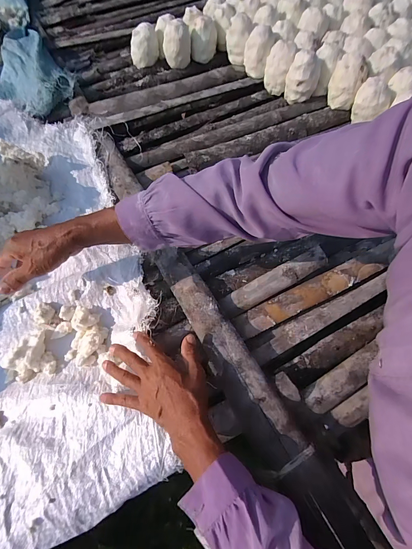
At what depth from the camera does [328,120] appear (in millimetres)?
724

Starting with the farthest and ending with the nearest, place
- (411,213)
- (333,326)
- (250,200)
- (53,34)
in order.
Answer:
(53,34) → (333,326) → (250,200) → (411,213)

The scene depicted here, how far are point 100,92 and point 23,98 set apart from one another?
0.631 feet

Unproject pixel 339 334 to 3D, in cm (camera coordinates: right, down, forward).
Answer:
(22.9, 10.3, 50.2)

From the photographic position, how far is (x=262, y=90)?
78.0 centimetres

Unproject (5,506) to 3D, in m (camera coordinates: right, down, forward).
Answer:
(-0.267, 0.310, 0.392)

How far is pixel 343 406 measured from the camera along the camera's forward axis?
1.466ft

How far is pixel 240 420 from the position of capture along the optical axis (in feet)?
1.363

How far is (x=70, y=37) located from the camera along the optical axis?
89.0 centimetres

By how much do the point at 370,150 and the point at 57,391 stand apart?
51.5 cm

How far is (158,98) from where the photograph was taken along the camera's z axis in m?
0.756

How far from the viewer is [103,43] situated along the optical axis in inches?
34.76

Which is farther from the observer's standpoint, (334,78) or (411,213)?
(334,78)

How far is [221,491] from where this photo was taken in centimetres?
30.5

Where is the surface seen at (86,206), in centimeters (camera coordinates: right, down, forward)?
(-26.2, -14.8, 64.1)

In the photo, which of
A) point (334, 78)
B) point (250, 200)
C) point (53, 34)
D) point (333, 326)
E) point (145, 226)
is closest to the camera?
point (250, 200)

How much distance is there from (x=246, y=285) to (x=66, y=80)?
71.9 centimetres

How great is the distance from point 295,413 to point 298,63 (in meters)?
0.735

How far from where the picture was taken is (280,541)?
0.273 meters

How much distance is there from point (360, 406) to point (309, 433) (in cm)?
9.1

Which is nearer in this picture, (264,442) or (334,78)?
(264,442)

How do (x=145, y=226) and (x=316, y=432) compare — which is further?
(x=316, y=432)

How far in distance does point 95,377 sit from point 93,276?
0.181 m
